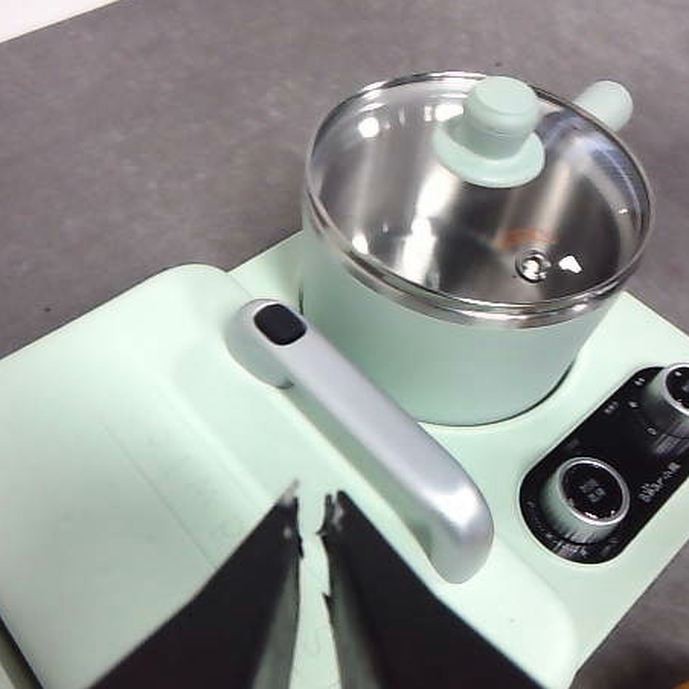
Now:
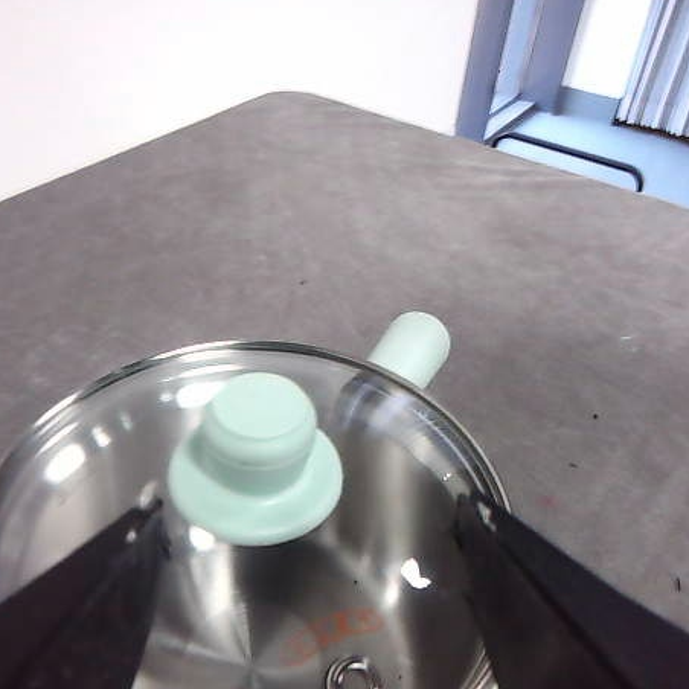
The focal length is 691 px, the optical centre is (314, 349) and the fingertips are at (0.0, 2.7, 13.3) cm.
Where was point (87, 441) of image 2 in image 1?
[381, 120]
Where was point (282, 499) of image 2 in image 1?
[503, 162]
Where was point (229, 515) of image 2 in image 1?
[467, 165]
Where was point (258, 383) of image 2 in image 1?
[504, 84]
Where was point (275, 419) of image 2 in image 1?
[515, 104]
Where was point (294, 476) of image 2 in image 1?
[514, 151]
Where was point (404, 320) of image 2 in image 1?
[600, 86]
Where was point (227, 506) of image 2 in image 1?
[467, 160]
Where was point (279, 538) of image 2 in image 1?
[496, 184]
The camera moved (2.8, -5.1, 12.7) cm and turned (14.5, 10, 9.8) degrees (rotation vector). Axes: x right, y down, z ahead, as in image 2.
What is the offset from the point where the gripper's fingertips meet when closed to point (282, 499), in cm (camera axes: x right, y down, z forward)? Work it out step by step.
Same point in image 1: (503, 162)
Lens distortion: small
Corrected for the turn = (503, 162) rotated by (-14.5, -10, -9.8) degrees = (356, 326)
Parallax in y = 326 - 499 = -173 px
Pixels from centre = 326 - 349 = -23 px
Depth = (focal length * move down - pixels from centre * move ahead) / parallax = (691 * (-5.1) - (-23) * 12.7) / (-173) = (-3524.1 - (-292.1)) / (-173) = -3232 / (-173) = 18.7 cm
Right of the camera = (x - centre x) * depth / focal length = (282 - 314) * 18.7 / 691 = -0.9 cm
Down from the camera = (y - centre y) * depth / focal length = (499 - 349) * 18.7 / 691 = 4.1 cm
From the fingertips = (right, down, depth) - fingertips = (-0.9, 4.1, 18.7) - (0.0, 2.7, 13.3) = (-0.9, 1.4, 5.4) cm
Between the fingers? no
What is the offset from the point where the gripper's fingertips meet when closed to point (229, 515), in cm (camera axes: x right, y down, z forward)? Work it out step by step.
Same point in image 1: (467, 165)
Lens distortion: small
Corrected for the turn = (467, 165) rotated by (-14.5, -10, -9.8) degrees = (324, 334)
Parallax in y = 334 - 515 = -181 px
Pixels from centre = 334 - 349 = -15 px
Depth = (focal length * move down - pixels from centre * move ahead) / parallax = (691 * (-5.1) - (-15) * 12.7) / (-181) = (-3524.1 - (-190.5)) / (-181) = -3333.6 / (-181) = 18.4 cm
Right of the camera = (x - centre x) * depth / focal length = (229 - 314) * 18.4 / 691 = -2.3 cm
Down from the camera = (y - centre y) * depth / focal length = (515 - 349) * 18.4 / 691 = 4.4 cm
From the fingertips = (right, down, depth) - fingertips = (-2.3, 4.4, 18.4) - (0.0, 2.7, 13.3) = (-2.3, 1.7, 5.1) cm
Between the fingers? no
